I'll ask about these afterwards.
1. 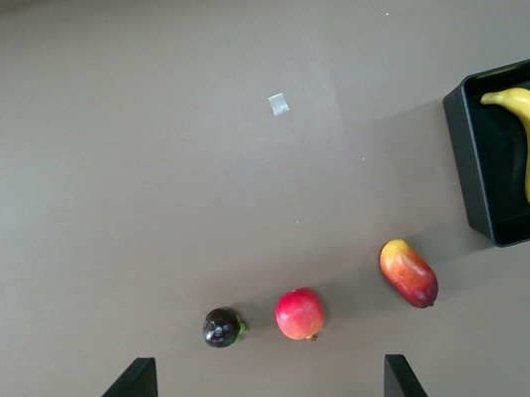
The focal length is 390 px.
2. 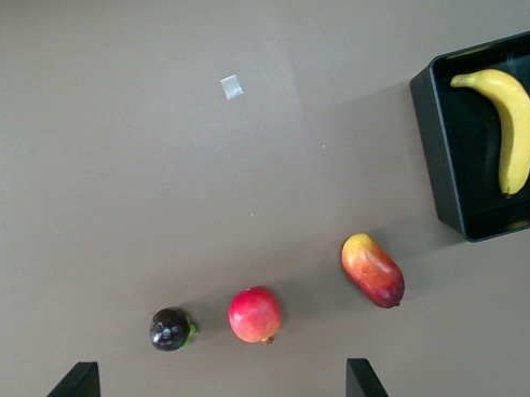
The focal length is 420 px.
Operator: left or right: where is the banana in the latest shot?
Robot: Right.
